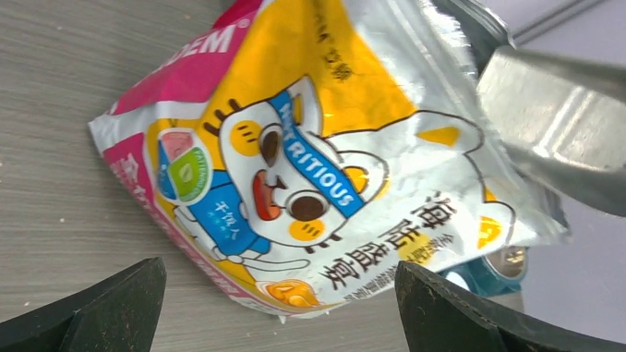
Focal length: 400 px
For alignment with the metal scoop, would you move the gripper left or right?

right

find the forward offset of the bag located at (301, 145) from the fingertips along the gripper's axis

around 9.0 cm

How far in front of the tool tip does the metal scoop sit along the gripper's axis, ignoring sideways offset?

around 11.7 cm

